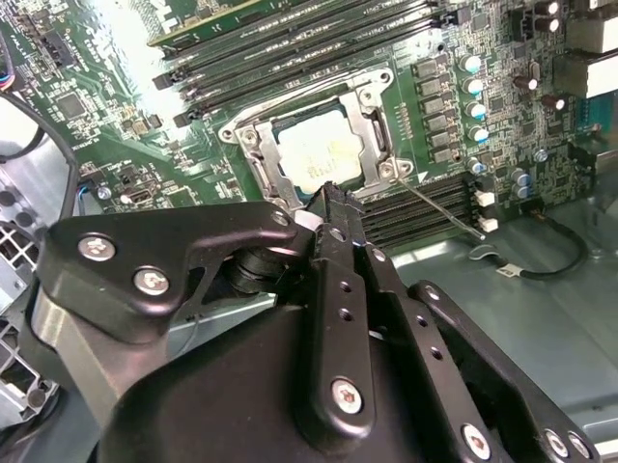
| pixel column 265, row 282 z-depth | 10.9 centimeters |
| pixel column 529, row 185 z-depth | 24.6 centimeters |
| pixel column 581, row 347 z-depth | 17.8 centimeters |
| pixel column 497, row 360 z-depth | 9.7 centimeters |
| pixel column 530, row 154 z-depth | 23.5 centimeters |
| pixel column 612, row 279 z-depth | 19.7 centimeters |
